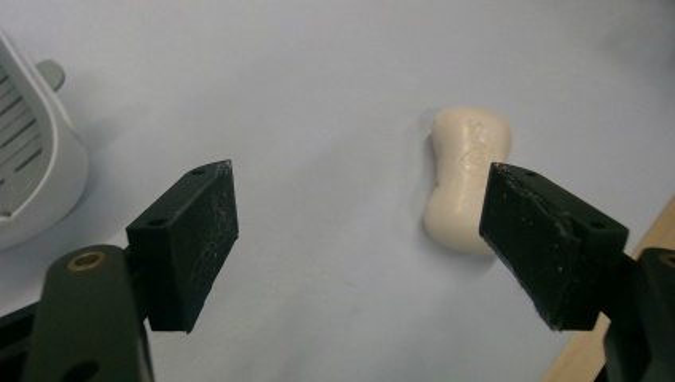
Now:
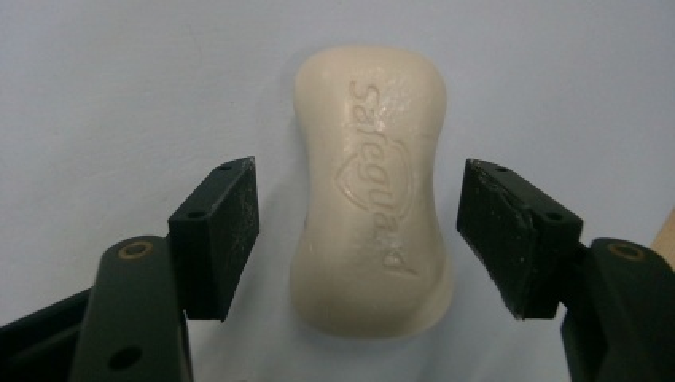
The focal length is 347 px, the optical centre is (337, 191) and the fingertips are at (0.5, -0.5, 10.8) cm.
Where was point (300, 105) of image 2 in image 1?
[436, 129]
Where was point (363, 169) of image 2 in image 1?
[473, 159]
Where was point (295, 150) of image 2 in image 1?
[424, 155]
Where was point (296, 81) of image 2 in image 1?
[437, 118]
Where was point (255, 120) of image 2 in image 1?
[404, 137]
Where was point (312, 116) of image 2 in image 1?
[446, 133]
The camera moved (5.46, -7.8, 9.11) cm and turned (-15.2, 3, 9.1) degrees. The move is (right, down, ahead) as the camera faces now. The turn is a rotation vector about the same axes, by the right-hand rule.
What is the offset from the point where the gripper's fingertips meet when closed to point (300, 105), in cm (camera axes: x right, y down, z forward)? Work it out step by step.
Match in image 1: (436, 129)
Lens distortion: small
With the camera's turn undone = (436, 129) rotated by (15.2, -3, -9.1) degrees = (405, 13)
Shift in x = 405 - 300 = 105 px
Pixels from centre = 405 - 337 = 68 px
Depth = (focal length × move right - pixels from centre × move ahead) / shift = (347 × 5.46 - 68 × 9.11) / 105 = (1894.62 - 619.48) / 105 = 1275.14 / 105 = 12.1 cm
Right of the camera = (x - centre x) × depth / focal length = (300 - 337) × 12.1 / 347 = -1.3 cm
Down from the camera = (y - centre y) × depth / focal length = (105 - 191) × 12.1 / 347 = -3.0 cm
Offset = (right, down, depth) - fingertips = (-1.3, -3.0, 12.1) - (0.5, -0.5, 10.8) = (-1.8, -2.5, 1.3) cm
Between the fingers? no
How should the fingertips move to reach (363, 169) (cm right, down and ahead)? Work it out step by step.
Match in image 1: (473, 159)
Lens distortion: small
With the camera's turn undone = (473, 159) rotated by (15.2, -3, -9.1) degrees = (447, 42)
Shift in y = 42 - 169 = -127 px
Pixels from centre = 42 - 191 = -149 px
Depth = (focal length × move down - pixels from centre × move ahead) / shift = (347 × (-7.8) - (-149) × 9.11) / (-127) = (-2706.6 - (-1357.39)) / (-127) = -1349.21 / (-127) = 10.6 cm
Right of the camera = (x - centre x) × depth / focal length = (363 - 337) × 10.6 / 347 = 0.8 cm
Down from the camera = (y - centre y) × depth / focal length = (169 - 191) × 10.6 / 347 = -0.7 cm
Offset = (right, down, depth) - fingertips = (0.8, -0.7, 10.6) - (0.5, -0.5, 10.8) = (0.3, -0.2, -0.2) cm
Between the fingers? yes
